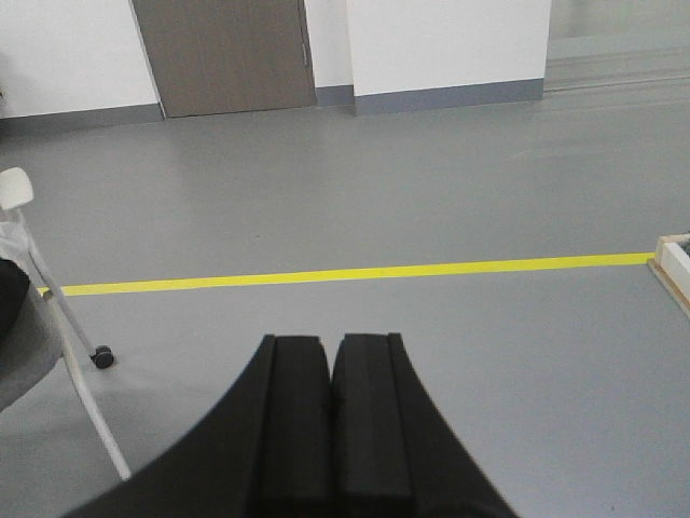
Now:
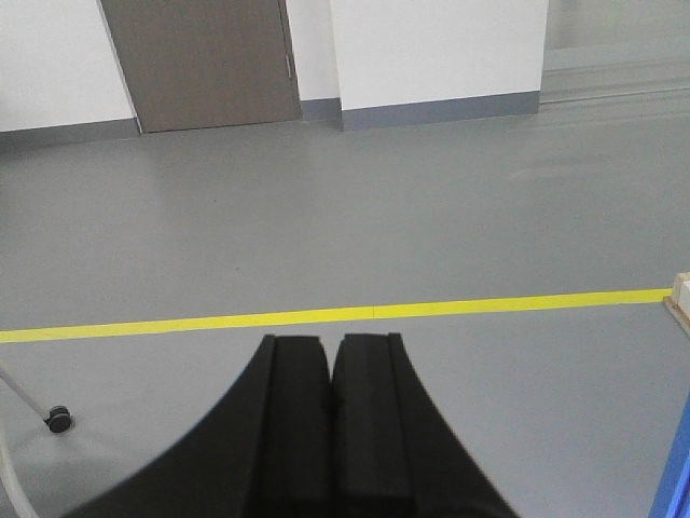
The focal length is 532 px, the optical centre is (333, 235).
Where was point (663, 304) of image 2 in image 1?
[647, 266]
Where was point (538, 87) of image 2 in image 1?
[542, 75]
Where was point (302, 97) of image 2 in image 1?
[317, 84]
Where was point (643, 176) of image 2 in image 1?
[638, 156]
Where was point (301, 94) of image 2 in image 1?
[316, 81]
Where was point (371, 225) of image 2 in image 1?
[382, 199]
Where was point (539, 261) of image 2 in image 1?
[536, 230]
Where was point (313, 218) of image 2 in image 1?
[327, 193]
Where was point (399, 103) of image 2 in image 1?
[410, 89]
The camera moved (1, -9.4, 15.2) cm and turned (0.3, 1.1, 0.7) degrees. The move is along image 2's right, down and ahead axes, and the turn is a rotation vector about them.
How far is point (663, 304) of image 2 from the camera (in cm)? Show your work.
In image 1: (647, 266)
Lens distortion: small
With the camera's turn undone = (647, 266) rotated by (-0.3, -1.1, -0.7) degrees = (634, 265)
Parallax in y = 265 - 304 = -39 px
Pixels from centre = 265 - 235 = 30 px
Depth = (focal length * move down - pixels from centre * move ahead) / parallax = (532 * (-9.4) - 30 * 15.2) / (-39) = (-5000.8 - 456) / (-39) = -5456.8 / (-39) = 139.9 cm
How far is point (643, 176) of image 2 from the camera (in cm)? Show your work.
In image 1: (638, 156)
Lens distortion: small
With the camera's turn undone = (638, 156) rotated by (-0.3, -1.1, -0.7) degrees = (623, 156)
Parallax in x = 623 - 643 = -20 px
Pixels from centre = 623 - 333 = 290 px
Depth = (focal length * move right - pixels from centre * move ahead) / parallax = (532 * 1 - 290 * 15.2) / (-20) = (532 - 4408) / (-20) = -3876 / (-20) = 193.8 cm
